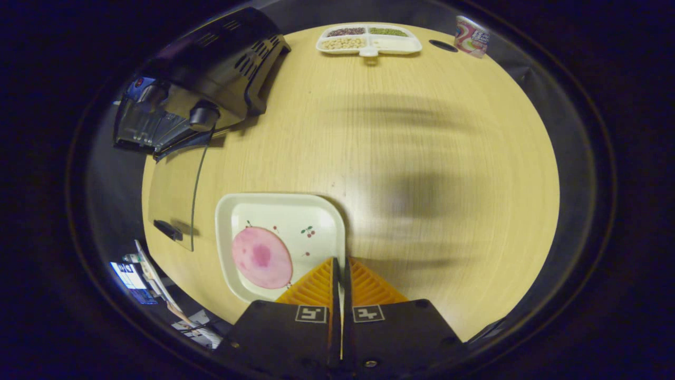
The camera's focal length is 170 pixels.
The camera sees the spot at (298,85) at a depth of 17 centimeters.
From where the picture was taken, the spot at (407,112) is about 15 centimeters away.
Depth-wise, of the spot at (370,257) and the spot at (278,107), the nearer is the spot at (370,257).
